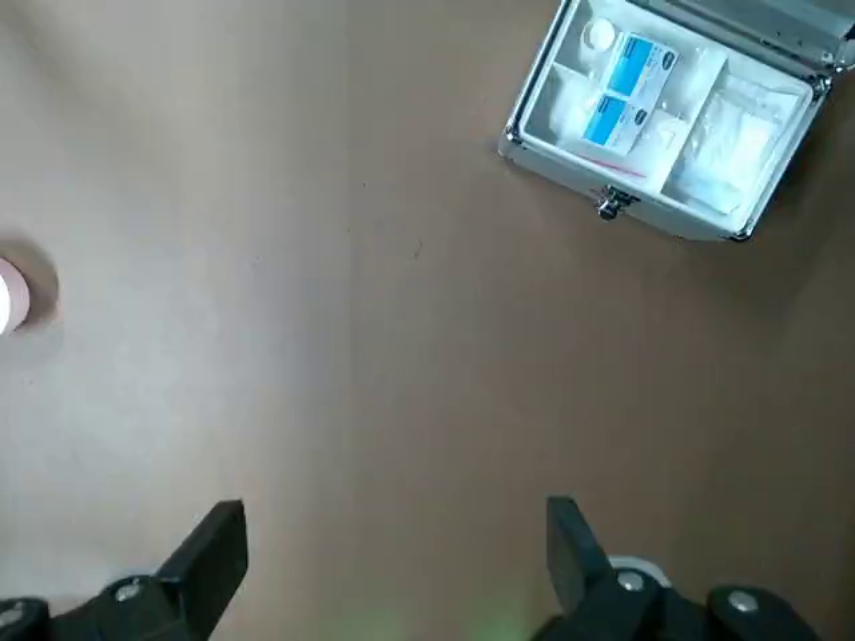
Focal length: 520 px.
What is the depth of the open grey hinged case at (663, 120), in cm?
47.6
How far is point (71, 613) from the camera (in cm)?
10.1
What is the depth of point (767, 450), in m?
0.631
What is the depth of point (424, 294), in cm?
61.9
